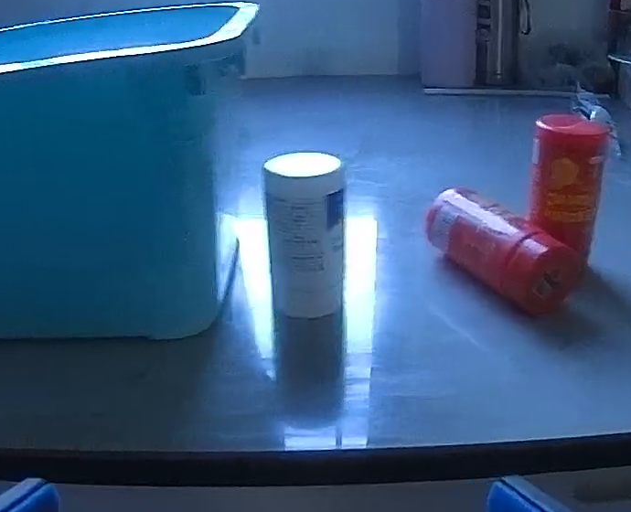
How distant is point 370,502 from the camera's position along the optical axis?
0.327 metres

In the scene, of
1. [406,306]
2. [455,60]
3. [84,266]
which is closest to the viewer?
[84,266]

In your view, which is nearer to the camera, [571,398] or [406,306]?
[571,398]

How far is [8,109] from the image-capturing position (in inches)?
12.86

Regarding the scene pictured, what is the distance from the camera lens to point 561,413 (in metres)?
0.340

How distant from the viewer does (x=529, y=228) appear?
428 millimetres

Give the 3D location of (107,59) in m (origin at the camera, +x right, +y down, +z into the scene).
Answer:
(-0.099, -0.097, 0.312)

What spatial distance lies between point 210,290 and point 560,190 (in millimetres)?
240

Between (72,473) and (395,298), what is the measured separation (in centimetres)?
23.3

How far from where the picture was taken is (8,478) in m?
0.322

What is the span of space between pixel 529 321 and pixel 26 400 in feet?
1.015

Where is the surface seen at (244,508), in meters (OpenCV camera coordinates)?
(-0.035, 0.127, 0.327)

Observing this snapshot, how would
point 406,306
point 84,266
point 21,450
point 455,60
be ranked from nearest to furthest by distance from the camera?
point 21,450, point 84,266, point 406,306, point 455,60

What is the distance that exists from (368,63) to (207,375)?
821 mm

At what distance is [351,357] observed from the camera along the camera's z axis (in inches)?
15.34

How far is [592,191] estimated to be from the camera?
441 mm

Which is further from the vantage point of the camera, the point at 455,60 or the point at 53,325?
the point at 455,60

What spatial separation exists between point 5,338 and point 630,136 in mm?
741

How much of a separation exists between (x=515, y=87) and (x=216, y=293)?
0.756 m

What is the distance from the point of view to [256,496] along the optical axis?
1.064ft

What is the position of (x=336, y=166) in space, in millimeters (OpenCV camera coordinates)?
(12, -53, 402)

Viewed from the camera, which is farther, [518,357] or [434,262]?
[434,262]

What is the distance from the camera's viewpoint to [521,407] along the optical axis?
0.346 metres
